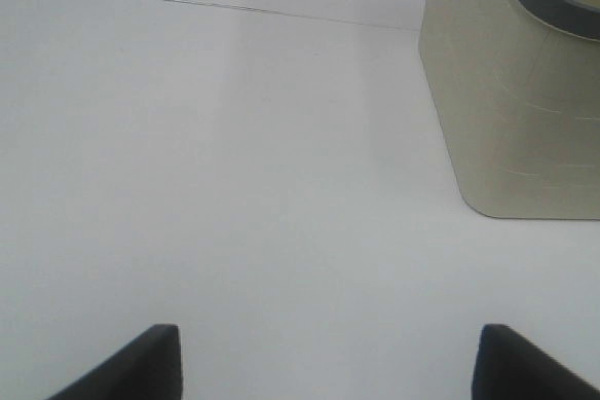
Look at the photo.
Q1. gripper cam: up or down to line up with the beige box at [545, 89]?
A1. Up.

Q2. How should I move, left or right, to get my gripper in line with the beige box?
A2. Right.

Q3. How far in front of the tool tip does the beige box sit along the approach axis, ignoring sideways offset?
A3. 25.5 cm.

